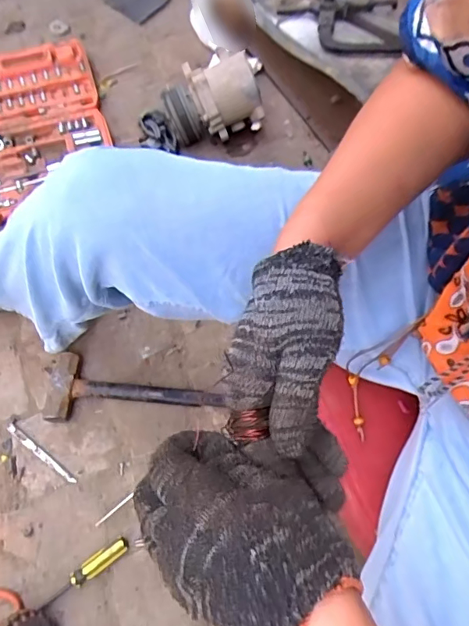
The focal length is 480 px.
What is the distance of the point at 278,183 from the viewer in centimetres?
41.8

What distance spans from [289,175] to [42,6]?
99.7 centimetres

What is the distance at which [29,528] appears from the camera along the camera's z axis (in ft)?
2.180

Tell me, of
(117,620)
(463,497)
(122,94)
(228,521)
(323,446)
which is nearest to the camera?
(228,521)

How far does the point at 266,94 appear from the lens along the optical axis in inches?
38.80

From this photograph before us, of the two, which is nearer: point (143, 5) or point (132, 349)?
point (132, 349)

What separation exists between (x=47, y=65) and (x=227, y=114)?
1.388 feet

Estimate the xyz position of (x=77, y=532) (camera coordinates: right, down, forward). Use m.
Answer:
(-0.219, 0.306, 0.664)

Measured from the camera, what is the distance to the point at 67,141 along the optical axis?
906 millimetres

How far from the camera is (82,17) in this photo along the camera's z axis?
42.09 inches

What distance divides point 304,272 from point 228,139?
700 mm

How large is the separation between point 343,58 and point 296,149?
174 mm

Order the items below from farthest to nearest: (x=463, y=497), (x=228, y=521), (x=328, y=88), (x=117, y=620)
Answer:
(x=328, y=88) → (x=117, y=620) → (x=463, y=497) → (x=228, y=521)

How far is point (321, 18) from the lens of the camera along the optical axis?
929mm

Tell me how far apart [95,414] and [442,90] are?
0.616 meters

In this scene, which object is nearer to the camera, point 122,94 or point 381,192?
point 381,192

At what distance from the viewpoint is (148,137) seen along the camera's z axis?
2.918 ft

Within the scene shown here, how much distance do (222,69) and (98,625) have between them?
876 mm

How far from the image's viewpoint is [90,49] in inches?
41.60

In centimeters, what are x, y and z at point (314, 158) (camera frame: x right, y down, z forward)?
(15.3, -29.4, 92.4)

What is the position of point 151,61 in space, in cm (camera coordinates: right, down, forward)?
(-17.8, -54.0, 102.4)

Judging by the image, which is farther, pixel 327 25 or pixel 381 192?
pixel 327 25

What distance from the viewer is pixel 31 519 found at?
2.200 ft
